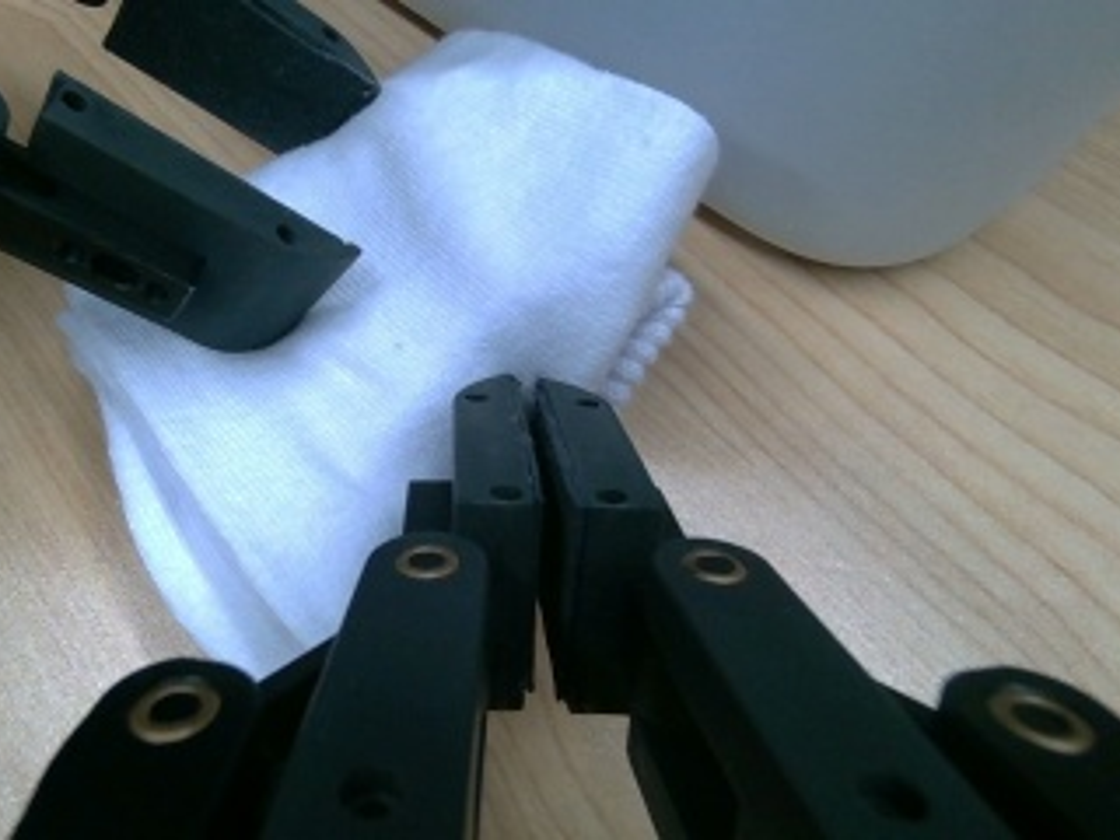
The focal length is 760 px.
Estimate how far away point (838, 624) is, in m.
0.113
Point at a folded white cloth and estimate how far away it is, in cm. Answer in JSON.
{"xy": [456, 211], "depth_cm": 12.0}
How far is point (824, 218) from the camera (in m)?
0.127
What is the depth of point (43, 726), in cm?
11.0
